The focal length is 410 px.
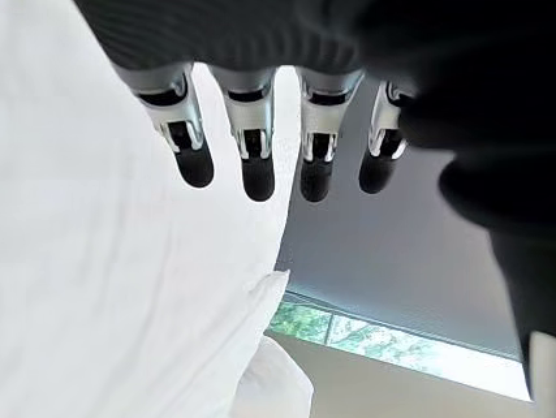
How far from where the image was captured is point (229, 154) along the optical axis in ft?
1.80

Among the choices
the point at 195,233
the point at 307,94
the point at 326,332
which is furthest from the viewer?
the point at 326,332

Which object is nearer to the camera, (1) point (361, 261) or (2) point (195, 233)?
(2) point (195, 233)

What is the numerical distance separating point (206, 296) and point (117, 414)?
0.21 m

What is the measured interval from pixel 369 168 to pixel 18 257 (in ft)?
0.73

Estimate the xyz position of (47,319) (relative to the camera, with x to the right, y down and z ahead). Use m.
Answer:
(-0.170, 0.082, 0.296)

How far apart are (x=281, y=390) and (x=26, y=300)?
0.87 m

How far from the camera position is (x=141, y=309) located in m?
0.42

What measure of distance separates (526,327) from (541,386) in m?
0.01

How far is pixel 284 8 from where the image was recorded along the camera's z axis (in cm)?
7.0

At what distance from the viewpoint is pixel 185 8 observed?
74 mm

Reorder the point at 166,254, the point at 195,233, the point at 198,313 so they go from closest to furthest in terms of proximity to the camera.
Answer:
the point at 166,254 → the point at 195,233 → the point at 198,313

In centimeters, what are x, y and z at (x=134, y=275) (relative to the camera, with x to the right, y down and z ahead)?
(-14.0, 6.5, 39.5)

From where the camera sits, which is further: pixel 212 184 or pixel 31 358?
pixel 212 184

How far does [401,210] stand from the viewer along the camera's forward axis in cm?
118.9

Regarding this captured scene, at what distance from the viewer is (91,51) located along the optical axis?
0.937 ft

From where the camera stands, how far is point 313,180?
0.589ft

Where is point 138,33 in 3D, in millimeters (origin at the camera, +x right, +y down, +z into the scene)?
(-26, -32, 81)

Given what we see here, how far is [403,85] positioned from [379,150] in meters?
0.09

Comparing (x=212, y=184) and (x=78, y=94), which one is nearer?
(x=78, y=94)

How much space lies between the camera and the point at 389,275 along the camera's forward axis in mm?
1307

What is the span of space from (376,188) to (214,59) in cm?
10.9

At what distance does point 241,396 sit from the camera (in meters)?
0.91
